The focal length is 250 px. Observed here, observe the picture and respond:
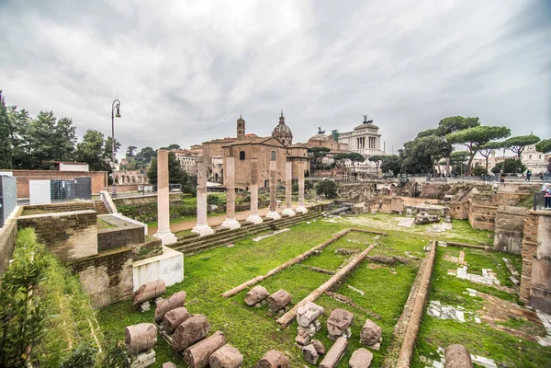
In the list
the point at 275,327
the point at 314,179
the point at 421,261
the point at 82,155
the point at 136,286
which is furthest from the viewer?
the point at 314,179

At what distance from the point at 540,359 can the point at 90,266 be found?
9.90 metres

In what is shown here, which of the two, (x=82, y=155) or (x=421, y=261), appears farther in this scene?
(x=82, y=155)

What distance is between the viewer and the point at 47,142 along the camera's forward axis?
73.4 ft

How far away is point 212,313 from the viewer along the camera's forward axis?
19.6 feet

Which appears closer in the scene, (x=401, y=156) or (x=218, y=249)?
(x=218, y=249)

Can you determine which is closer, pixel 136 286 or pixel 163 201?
pixel 136 286

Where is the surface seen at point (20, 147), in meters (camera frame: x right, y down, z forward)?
(-22.19, -3.16, 21.39)

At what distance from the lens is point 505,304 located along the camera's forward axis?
657 cm

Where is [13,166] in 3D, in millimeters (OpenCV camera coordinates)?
(-22282, -1444, 20875)

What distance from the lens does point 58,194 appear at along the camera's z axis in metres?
9.91

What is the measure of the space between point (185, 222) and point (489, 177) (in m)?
30.0

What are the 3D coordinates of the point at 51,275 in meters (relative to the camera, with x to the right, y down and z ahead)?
(-3.78, 1.55, 4.16)

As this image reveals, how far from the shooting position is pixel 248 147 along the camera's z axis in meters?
44.1

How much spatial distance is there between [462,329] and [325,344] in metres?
3.21

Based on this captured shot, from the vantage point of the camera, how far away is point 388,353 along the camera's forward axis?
4672mm

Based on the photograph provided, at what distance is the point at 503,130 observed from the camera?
3172 centimetres

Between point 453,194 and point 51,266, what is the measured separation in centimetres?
3140

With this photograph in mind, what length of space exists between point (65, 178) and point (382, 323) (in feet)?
59.3

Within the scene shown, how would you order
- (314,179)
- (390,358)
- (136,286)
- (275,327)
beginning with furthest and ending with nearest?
(314,179) → (136,286) → (275,327) → (390,358)

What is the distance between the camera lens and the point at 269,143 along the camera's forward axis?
150 feet

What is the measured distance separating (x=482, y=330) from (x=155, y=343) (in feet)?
22.8

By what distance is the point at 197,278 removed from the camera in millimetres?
7949
